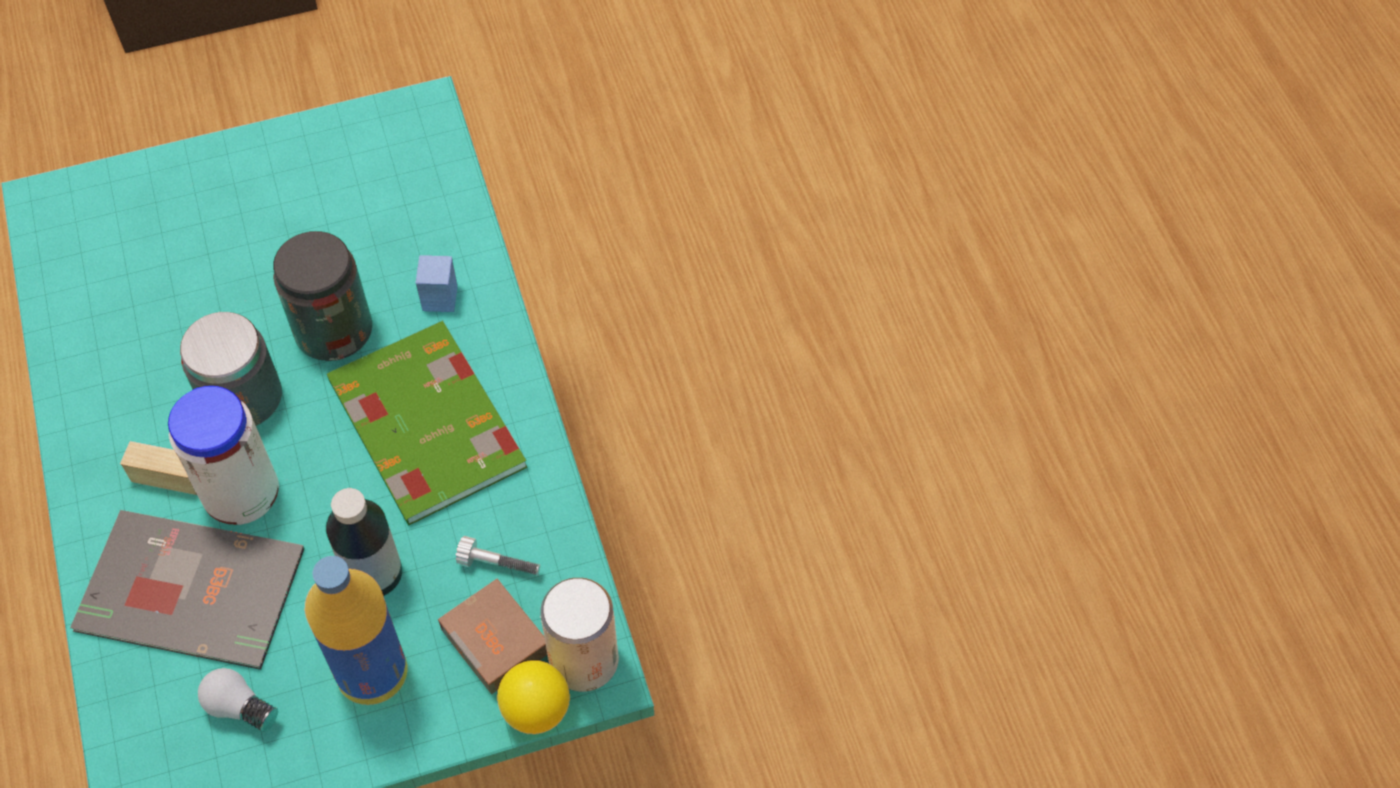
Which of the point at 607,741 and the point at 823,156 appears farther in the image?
the point at 823,156

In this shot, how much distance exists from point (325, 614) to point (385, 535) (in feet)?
0.474

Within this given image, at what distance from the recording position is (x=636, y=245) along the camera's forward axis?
2.757 meters

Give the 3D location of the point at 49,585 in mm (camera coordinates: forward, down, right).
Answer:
(2459, 266, -902)

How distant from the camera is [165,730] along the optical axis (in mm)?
1668

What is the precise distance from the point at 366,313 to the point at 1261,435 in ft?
4.522

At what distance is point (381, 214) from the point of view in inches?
77.93

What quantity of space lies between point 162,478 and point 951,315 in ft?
4.298

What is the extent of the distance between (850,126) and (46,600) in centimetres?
142.1

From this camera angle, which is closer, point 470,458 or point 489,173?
point 470,458

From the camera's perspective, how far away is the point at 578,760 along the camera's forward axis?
7.638ft

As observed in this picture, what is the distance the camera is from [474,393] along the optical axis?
72.48 inches

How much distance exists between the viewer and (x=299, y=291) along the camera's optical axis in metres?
1.771

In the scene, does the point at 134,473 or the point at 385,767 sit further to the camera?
the point at 134,473

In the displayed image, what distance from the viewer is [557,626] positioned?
1.590m

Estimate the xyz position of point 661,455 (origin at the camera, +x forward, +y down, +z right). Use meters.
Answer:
(2.564, 0.089, -0.056)

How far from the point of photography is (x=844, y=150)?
2854 millimetres
